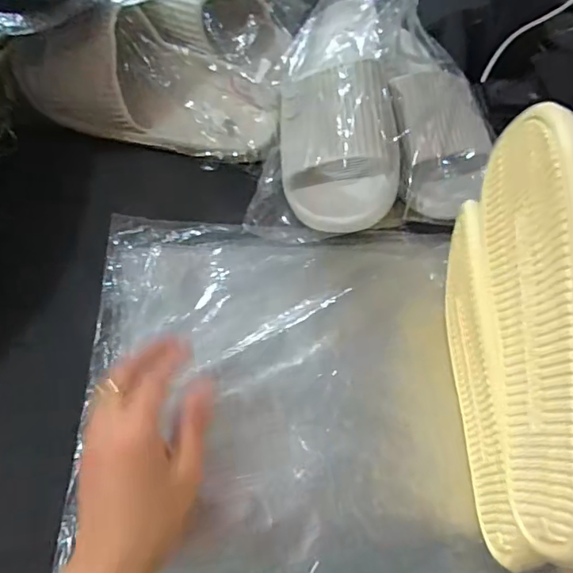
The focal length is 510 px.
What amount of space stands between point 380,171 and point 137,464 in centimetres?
30.3

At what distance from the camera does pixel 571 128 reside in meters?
0.27

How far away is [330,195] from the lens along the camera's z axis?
454 mm

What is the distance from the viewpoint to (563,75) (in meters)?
0.62

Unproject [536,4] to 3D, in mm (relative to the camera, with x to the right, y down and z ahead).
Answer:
(260, -294, 524)

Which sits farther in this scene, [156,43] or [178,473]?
[156,43]

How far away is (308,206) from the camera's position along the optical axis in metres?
0.46

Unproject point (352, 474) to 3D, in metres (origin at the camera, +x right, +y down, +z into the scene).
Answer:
(0.048, 0.138, 0.372)

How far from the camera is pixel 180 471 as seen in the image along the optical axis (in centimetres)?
29.7

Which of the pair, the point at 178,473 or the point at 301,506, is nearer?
the point at 178,473

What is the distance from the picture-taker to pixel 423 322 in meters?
0.43

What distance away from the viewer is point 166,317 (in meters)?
0.42

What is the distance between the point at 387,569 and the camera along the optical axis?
342 millimetres

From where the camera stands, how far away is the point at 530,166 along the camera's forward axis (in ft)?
0.95

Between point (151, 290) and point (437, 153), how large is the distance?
0.931 ft

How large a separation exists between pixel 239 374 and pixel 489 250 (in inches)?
8.19

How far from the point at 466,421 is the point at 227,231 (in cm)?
25.4

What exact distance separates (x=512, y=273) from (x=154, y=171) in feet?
1.19

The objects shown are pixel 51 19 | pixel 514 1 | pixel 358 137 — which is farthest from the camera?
pixel 514 1

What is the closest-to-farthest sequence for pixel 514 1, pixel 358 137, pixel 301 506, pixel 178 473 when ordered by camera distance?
1. pixel 178 473
2. pixel 301 506
3. pixel 358 137
4. pixel 514 1

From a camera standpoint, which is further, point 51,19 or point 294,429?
point 51,19

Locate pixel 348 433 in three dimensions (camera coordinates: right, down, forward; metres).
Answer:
(0.047, 0.112, 0.387)

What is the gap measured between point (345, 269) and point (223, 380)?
142 mm
